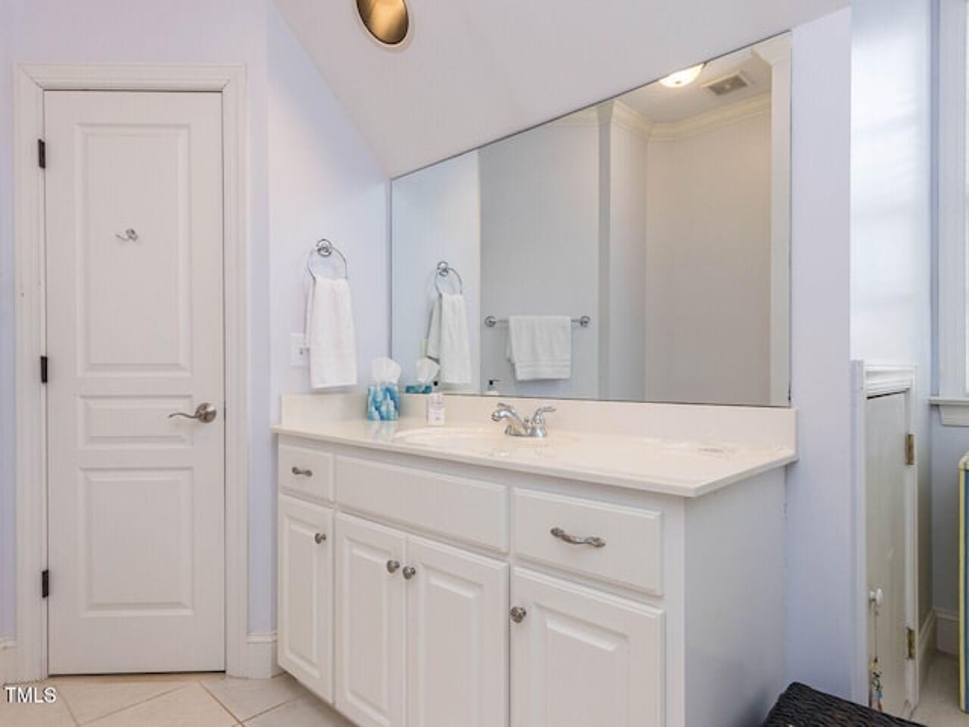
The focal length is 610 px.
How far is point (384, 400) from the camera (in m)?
2.273
